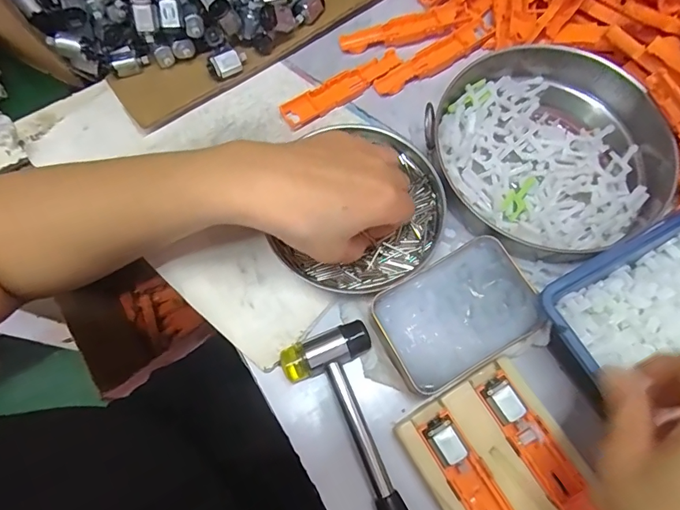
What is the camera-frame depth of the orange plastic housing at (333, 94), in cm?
38.8
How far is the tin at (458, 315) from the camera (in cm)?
30.5
